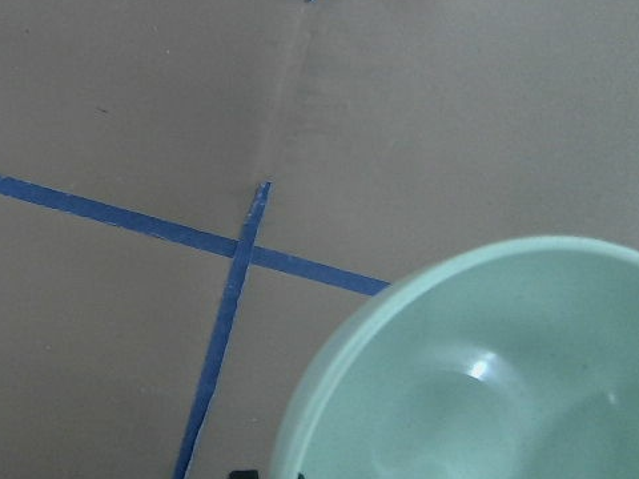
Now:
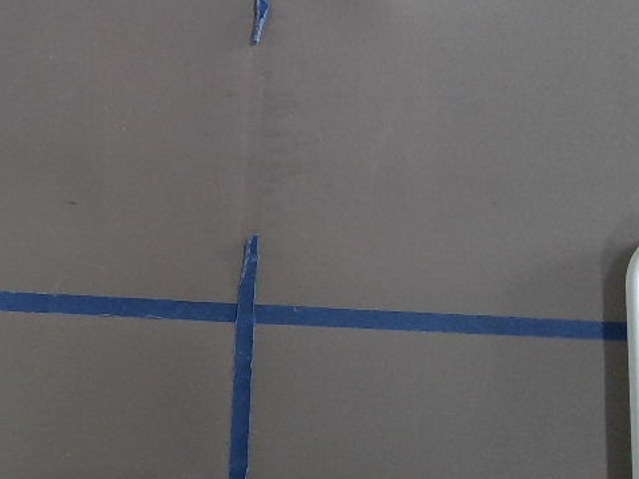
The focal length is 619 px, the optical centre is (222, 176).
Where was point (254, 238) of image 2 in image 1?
[268, 184]
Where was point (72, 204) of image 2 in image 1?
[103, 112]
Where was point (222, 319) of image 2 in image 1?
[221, 253]
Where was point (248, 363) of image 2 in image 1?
[236, 298]
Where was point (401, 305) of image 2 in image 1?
[386, 275]
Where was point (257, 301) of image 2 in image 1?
[257, 242]
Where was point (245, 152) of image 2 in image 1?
[276, 102]
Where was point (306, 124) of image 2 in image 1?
[338, 89]
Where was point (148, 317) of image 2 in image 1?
[152, 235]
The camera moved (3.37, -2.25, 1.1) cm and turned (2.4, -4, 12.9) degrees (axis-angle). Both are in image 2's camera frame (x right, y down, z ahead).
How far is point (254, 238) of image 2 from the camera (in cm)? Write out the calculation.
Match in image 1: (268, 184)
Lens distortion: small
Corrected for the turn = (268, 184) rotated by (-2.4, 4, -12.9) degrees = (315, 194)
Parallax in x = 315 − 254 = 61 px
Pixels from centre = 315 − 222 = 93 px
Depth = (focal length × move right − pixels from centre × move ahead) ÷ parallax = (619 × 3.37 − 93 × 1.1) ÷ 61 = (2086.03 − 102.3) ÷ 61 = 1983.73 ÷ 61 = 32.5 cm
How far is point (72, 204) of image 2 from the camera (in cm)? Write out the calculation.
Match in image 1: (103, 112)
Lens distortion: small
Corrected for the turn = (103, 112) rotated by (-2.4, 4, -12.9) degrees = (139, 161)
Parallax in x = 139 − 72 = 67 px
Pixels from centre = 139 − 222 = -83 px
Depth = (focal length × move right − pixels from centre × move ahead) ÷ parallax = (619 × 3.37 − (-83) × 1.1) ÷ 67 = (2086.03 − (-91.3)) ÷ 67 = 2177.33 ÷ 67 = 32.5 cm
